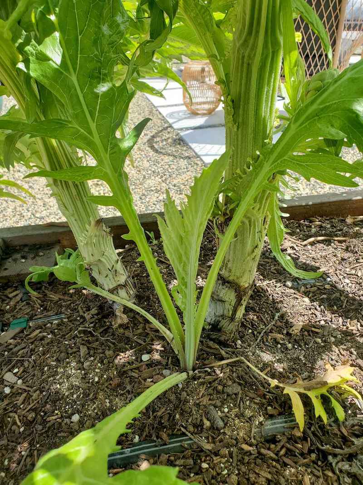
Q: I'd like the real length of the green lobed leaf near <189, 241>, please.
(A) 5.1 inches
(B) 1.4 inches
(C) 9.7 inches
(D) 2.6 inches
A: C
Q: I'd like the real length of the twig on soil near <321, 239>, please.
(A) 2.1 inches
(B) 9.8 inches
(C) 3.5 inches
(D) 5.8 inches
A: C
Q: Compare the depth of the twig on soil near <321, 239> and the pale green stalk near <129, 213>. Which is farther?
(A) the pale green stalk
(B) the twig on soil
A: B
